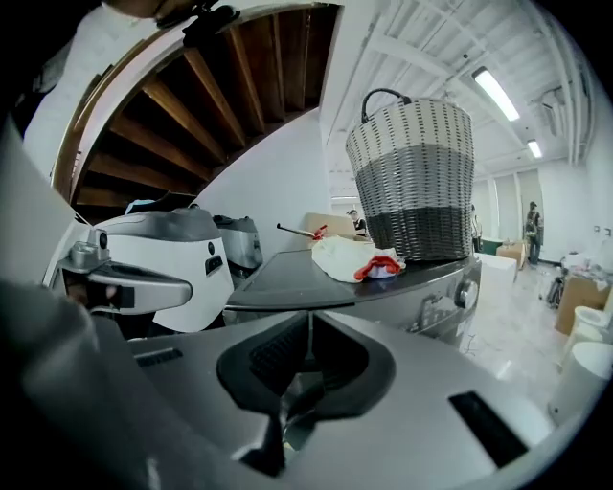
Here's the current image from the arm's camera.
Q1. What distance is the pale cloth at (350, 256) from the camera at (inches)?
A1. 13.8 inches, roughly.

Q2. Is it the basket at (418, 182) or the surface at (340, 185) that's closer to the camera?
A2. The basket at (418, 182), by the look of it.

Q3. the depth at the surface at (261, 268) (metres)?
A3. 0.422 metres, roughly.

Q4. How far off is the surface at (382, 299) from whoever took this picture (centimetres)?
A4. The camera is 19.6 centimetres from the surface at (382, 299).

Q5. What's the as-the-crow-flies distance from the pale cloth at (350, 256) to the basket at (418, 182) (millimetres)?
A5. 250 millimetres or so.

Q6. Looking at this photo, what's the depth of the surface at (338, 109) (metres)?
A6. Its depth is about 1.370 metres.

